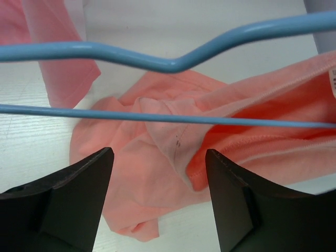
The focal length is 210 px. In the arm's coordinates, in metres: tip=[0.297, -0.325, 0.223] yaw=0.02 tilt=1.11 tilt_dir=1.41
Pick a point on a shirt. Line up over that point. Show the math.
Shirt: at (152, 173)
Where the gripper would land: (128, 159)
Offset right in the picture: about 0.031 m
Offset up in the picture: about -0.018 m
Picture right, in the arm's axes = (cos(yaw), sin(yaw)) = (cos(0.02), sin(0.02)) = (1.000, 0.020)
Picture up, in the arm's axes = (-sin(yaw), cos(yaw)) = (-0.020, 1.000)
Move = offset right * picture right + offset up * picture up = 0.031 * (1.000, 0.020) + (-0.018) * (-0.020, 1.000) = (0.031, -0.017) m
New position = tip + move = (0.297, -0.325) + (0.031, -0.017) = (0.328, -0.342) m
Length of the move = sqrt(0.031^2 + (-0.017)^2) = 0.035 m
Lined up before moving (within 0.02 m)? 0.035 >= 0.02, so no
